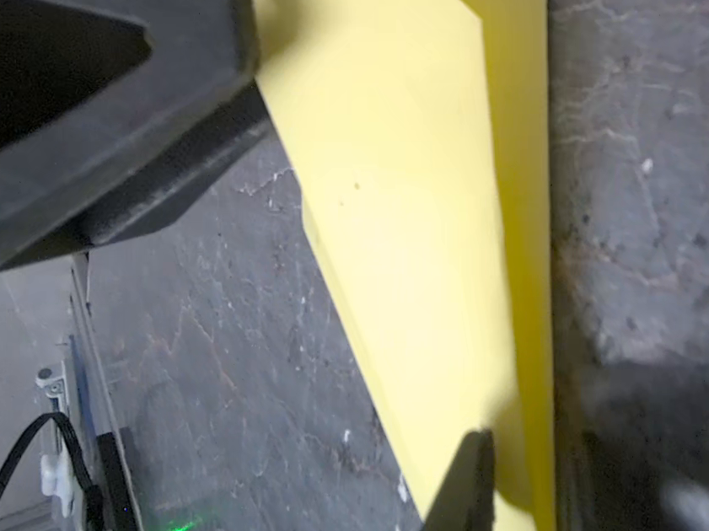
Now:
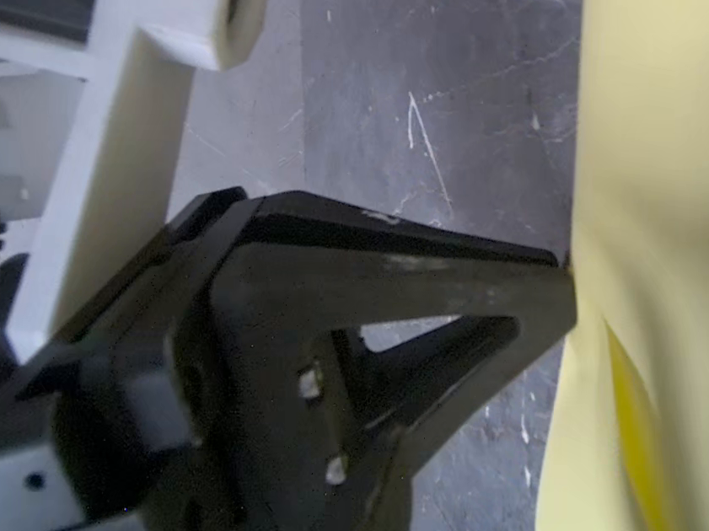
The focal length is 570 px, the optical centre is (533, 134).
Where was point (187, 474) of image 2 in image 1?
moved
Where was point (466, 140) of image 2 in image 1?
hidden
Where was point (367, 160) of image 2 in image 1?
hidden
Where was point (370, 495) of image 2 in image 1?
on the gripper
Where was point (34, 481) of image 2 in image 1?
out of view
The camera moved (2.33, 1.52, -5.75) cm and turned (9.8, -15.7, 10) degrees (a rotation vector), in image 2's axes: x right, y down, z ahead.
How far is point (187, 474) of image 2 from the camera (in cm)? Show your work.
Match in image 1: it moved, so can't triangulate
Estimated depth ≈ 10.4 cm
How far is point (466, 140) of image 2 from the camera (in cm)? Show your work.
Match in image 1: hidden, so can't triangulate
Estimated depth ≈ 21.3 cm
